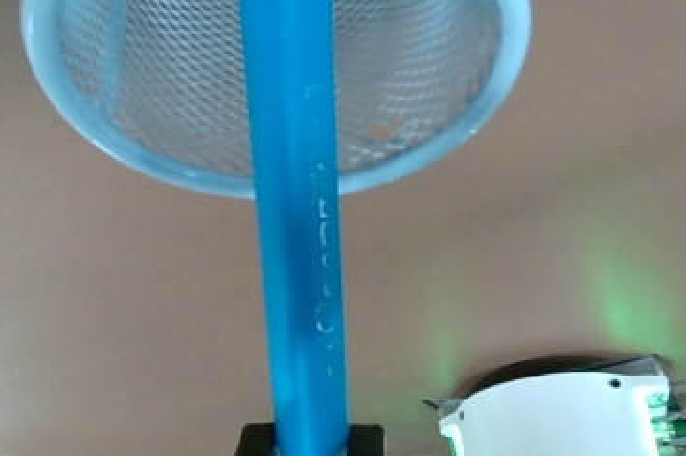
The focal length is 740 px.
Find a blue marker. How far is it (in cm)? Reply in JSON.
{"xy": [297, 288], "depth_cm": 13.6}
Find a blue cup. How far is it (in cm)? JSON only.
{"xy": [184, 135], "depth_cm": 16.7}
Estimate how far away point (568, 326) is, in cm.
50.1
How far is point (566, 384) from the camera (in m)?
0.539
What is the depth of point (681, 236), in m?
0.402
